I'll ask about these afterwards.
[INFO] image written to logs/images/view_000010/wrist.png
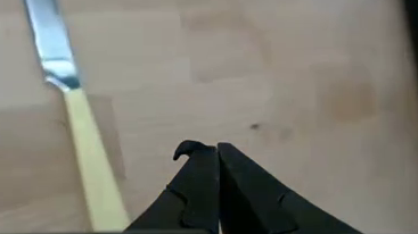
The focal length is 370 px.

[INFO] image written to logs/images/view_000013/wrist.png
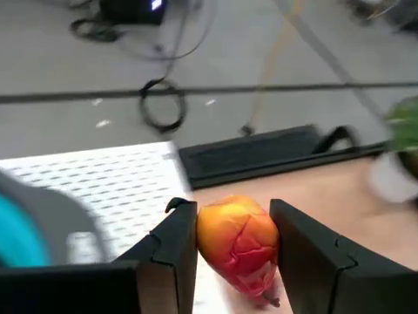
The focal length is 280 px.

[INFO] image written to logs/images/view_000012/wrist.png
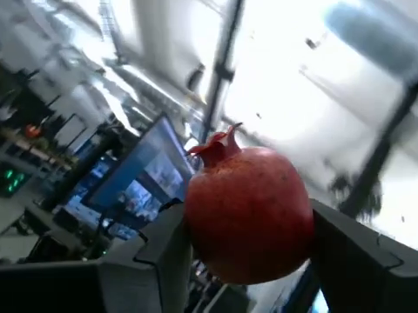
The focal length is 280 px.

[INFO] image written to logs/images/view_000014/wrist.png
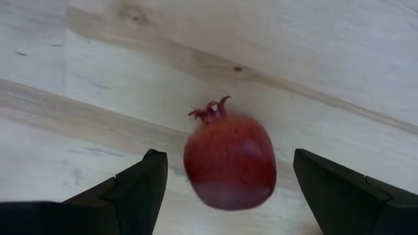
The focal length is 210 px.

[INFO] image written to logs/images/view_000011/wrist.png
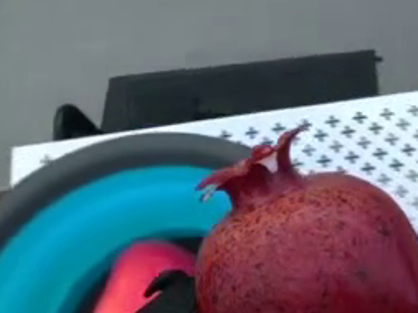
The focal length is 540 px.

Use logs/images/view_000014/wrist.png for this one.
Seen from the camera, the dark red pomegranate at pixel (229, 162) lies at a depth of 95 mm.
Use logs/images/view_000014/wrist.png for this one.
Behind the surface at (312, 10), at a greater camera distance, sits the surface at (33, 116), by 28 mm.
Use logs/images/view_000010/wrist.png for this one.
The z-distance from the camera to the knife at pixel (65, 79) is 185 mm.
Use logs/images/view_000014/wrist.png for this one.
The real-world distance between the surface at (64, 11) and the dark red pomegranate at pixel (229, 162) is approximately 106 mm.
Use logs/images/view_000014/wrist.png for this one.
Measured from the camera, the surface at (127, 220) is 67 mm away.
